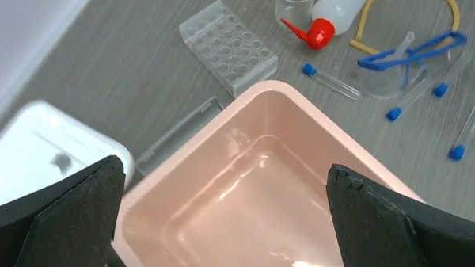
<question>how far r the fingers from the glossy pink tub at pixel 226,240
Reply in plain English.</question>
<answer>The Euclidean distance from the gripper fingertips to the glossy pink tub at pixel 226,240 is 0.288 metres.</answer>
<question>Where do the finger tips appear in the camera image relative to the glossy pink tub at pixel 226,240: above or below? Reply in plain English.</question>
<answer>In the camera image, the finger tips are above the glossy pink tub at pixel 226,240.</answer>
